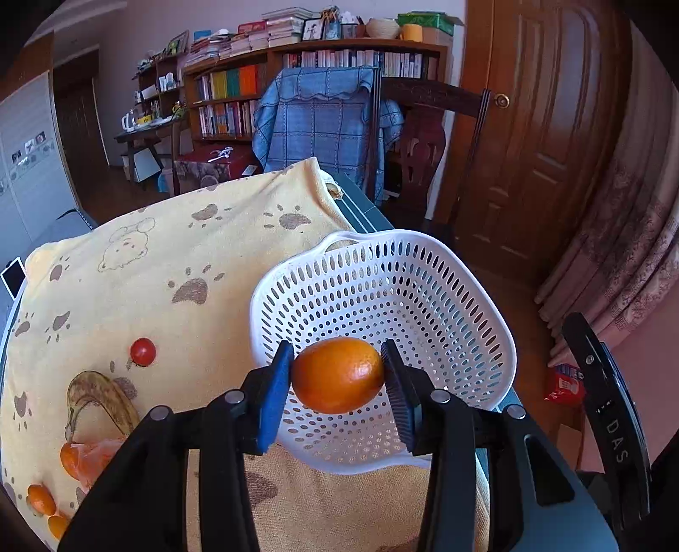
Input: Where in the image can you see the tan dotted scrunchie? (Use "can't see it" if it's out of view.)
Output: can't see it
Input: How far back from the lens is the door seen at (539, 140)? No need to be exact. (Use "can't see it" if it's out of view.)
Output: Roughly 0.79 m.
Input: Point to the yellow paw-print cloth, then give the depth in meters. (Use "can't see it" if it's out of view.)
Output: (178, 263), 0.29 m
